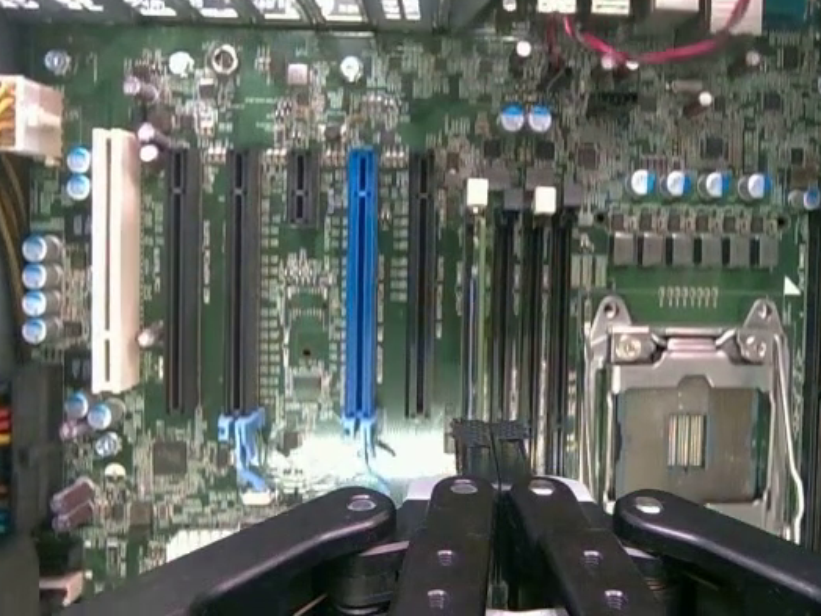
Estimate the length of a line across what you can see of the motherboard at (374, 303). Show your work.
Actual size ≈ 26.8 cm
Edge pixels: (60, 306), (809, 301)
Size in the image = sqrt((809 - 60)^2 + (306 - 301)^2) = 749 px
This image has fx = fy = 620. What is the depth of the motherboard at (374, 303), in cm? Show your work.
Distance from the camera = focal length * actual size / size in the image = 620 * 26.8 / 749 = 22.2 cm
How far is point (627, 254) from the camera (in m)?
0.216
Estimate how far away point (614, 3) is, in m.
0.203
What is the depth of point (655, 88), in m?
0.220
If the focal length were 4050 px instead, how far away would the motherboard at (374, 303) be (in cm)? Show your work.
Distance from the camera = focal length * actual size / size in the image = 4050 * 26.8 / 749 = 144.9 cm
